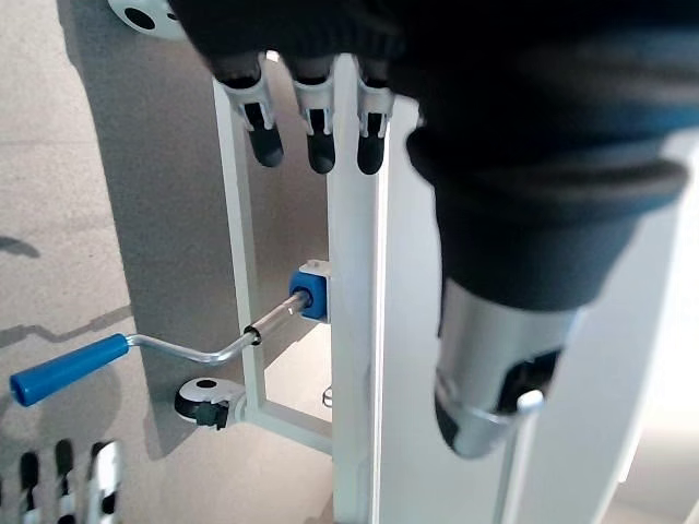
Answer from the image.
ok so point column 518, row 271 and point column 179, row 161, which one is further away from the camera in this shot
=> Point column 179, row 161 is further away.
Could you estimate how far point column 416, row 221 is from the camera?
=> About 0.242 m from the camera.
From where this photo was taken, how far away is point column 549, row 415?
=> 0.227 m or so.
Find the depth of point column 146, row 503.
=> Around 0.571 m.
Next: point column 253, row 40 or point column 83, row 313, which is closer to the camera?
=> That's point column 253, row 40.
